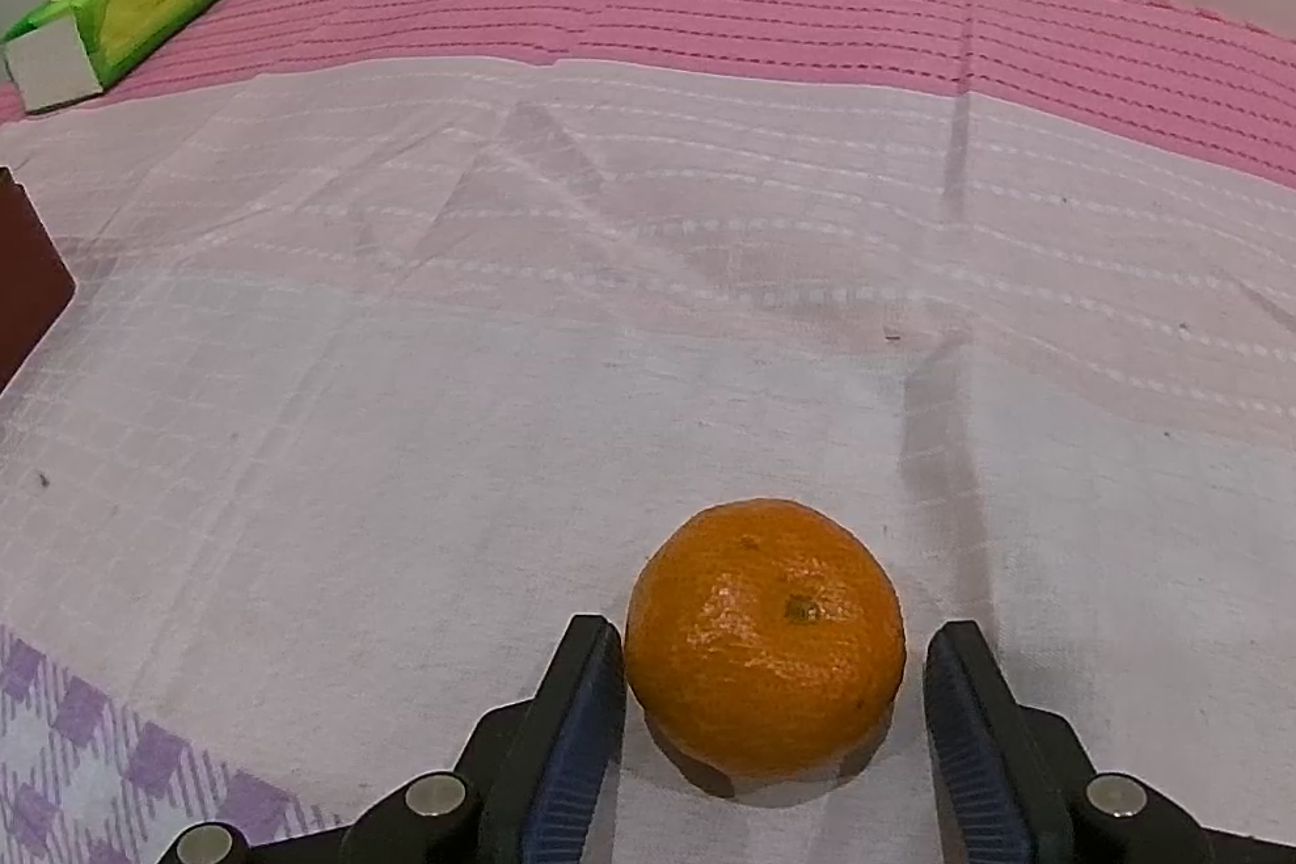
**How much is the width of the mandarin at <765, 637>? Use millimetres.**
Approximately 38 mm.

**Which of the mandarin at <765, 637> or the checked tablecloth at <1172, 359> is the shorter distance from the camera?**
The mandarin is closer.

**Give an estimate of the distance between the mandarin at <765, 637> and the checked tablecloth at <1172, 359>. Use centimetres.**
Approximately 12.1 cm.

